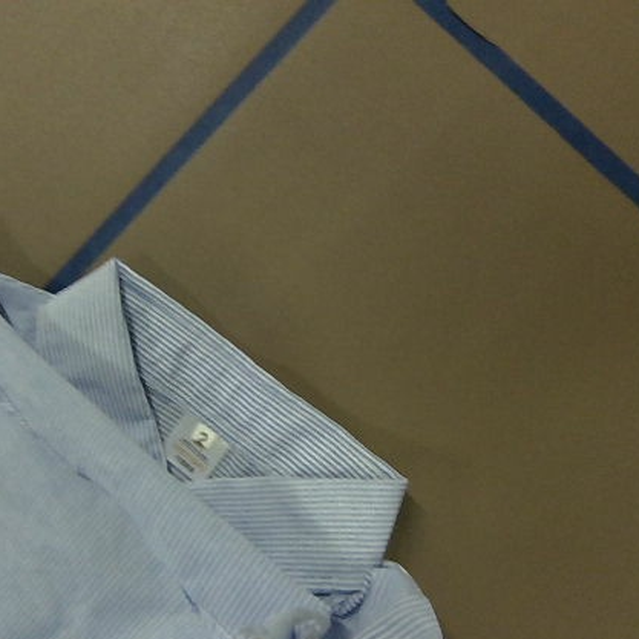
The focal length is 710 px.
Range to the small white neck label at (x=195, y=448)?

About 321 mm

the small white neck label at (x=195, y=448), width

About 25 mm

